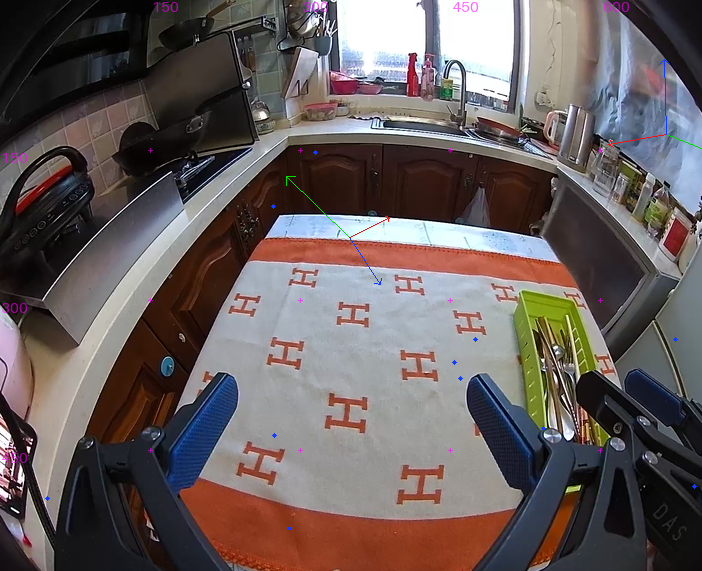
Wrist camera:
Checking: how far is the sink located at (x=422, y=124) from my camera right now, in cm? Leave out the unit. 109.4
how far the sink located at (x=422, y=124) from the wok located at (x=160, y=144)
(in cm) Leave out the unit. 108.4
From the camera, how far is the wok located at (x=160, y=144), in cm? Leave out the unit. 50.1
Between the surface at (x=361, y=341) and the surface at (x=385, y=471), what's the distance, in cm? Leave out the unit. 17.4
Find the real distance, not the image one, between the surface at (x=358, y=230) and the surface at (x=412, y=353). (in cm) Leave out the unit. 30.8
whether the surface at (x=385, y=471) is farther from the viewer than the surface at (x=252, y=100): no
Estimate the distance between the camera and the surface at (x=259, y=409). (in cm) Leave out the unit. 28.9
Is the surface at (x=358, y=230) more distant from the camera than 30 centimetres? yes
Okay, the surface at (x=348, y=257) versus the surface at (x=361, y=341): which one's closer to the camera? surface at (x=361, y=341)
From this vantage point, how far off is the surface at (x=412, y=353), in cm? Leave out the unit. 34.6
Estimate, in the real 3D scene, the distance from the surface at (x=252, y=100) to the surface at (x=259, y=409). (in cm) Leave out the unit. 116.2
